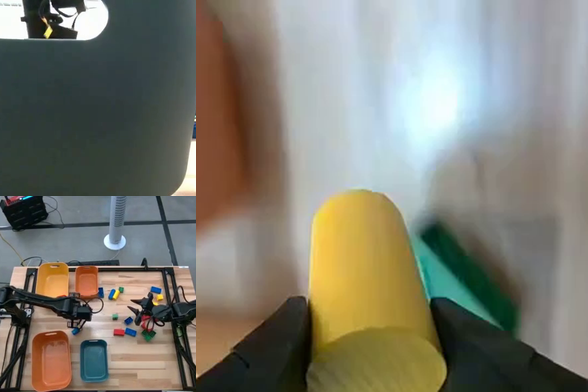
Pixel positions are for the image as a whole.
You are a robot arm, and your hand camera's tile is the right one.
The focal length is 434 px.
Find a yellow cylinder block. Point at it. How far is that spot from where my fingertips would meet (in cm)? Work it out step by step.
Where the fingertips would meet: pixel (373, 319), depth ≈ 11.0 cm
Yellow cylinder block: pixel (360, 272), depth ≈ 9.5 cm
Ahead = object depth - fingertip depth = 9.5 - 11.0 = -1.5 cm
Right of the fingertips ≈ -0.4 cm
Down from the fingertips ≈ -1.3 cm
Distance = sqrt(ahead^2 + right^2 + down^2) = sqrt((-1.5)^2 + (-0.4)^2 + (-1.3)^2) = 2.0 cm
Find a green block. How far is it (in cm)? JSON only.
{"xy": [463, 272], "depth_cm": 18.9}
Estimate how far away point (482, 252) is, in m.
0.197
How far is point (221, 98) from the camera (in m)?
0.216
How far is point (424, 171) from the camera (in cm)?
19.9
